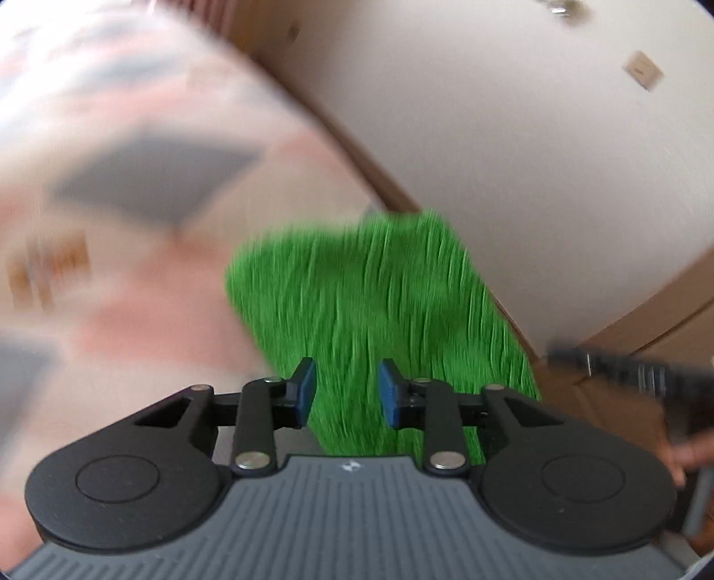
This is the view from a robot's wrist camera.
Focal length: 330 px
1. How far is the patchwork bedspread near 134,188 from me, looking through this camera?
It's roughly 276 millimeters from the lens.
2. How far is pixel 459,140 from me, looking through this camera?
It's roughly 1055 millimeters from the lens.
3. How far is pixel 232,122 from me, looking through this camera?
It's roughly 373 millimeters from the lens.
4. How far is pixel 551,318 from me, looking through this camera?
It's roughly 1048 millimeters from the lens.
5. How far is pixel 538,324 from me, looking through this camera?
It's roughly 1097 millimeters from the lens.
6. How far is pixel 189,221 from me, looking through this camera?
It's roughly 295 millimeters from the lens.
